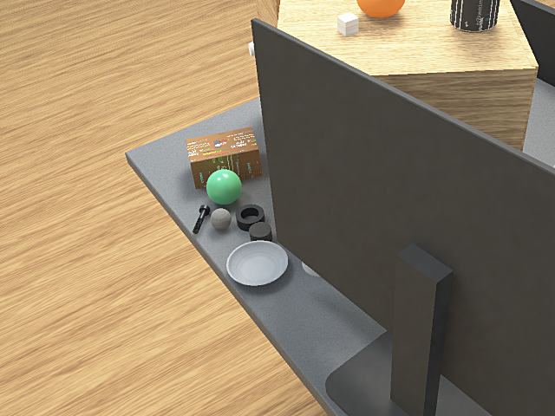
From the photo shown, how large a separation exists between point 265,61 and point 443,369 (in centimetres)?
41.6

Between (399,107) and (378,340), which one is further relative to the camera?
(378,340)

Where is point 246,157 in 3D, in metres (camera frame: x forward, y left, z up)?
(1.248, 0.056, 0.092)

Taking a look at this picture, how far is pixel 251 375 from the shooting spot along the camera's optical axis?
2.068 meters

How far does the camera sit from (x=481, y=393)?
0.766 meters

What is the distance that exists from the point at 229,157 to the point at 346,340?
16.62 inches

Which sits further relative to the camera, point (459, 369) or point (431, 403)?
point (431, 403)

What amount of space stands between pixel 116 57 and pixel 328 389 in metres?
3.053

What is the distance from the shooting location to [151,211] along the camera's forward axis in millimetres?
2678

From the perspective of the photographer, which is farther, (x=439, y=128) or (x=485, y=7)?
(x=485, y=7)

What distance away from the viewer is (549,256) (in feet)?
1.903

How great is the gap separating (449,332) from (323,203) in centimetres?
21.4

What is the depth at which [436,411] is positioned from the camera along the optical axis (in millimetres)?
878

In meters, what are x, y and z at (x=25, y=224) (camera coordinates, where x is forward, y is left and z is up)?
(2.680, 0.984, -0.066)

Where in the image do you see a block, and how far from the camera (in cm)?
(348, 24), 98.5 cm

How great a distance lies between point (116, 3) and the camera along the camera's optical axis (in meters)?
4.140

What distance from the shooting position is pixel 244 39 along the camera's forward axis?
366.4 cm

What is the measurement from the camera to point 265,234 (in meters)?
1.130
